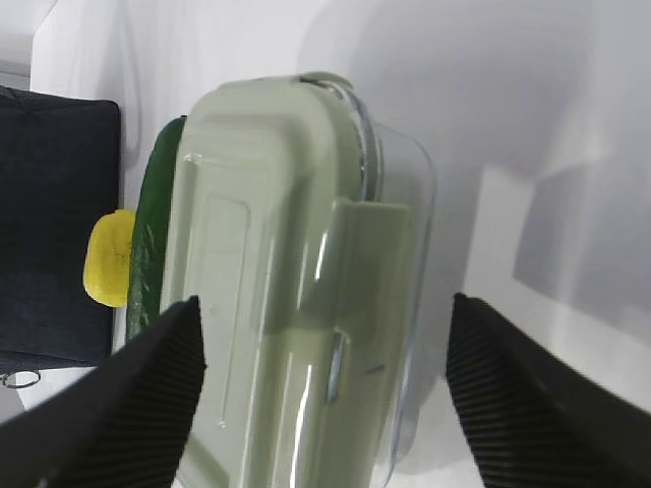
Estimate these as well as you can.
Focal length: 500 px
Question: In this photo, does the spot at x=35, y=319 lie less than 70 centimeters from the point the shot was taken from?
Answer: Yes.

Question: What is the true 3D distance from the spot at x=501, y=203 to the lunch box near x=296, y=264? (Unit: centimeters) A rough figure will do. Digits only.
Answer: 7

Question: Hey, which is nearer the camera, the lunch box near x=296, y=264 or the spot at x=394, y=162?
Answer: lunch box near x=296, y=264

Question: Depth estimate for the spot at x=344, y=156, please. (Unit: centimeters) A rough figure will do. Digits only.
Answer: 13

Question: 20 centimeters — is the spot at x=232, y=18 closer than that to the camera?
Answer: No.

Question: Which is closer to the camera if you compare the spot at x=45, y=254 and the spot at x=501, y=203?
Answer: spot at x=501, y=203

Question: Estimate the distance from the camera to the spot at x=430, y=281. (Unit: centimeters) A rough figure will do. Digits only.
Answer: 18

